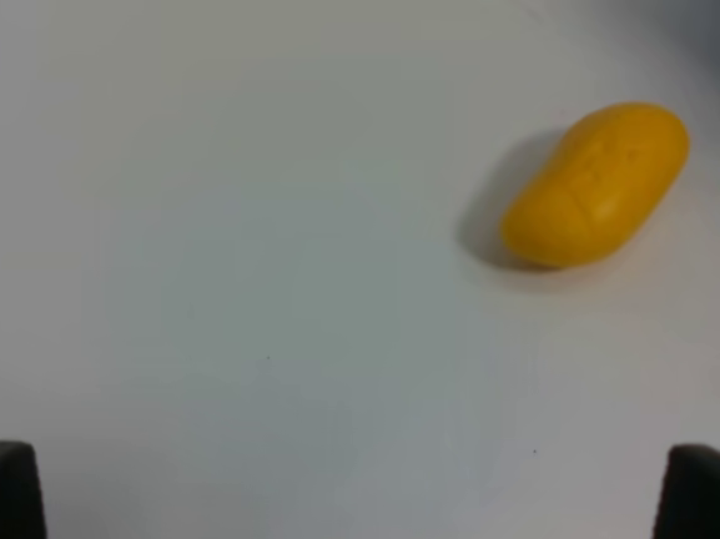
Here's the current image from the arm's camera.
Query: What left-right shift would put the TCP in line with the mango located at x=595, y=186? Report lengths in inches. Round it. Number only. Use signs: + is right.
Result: 5
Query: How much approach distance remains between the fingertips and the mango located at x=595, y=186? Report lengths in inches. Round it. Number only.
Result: 11
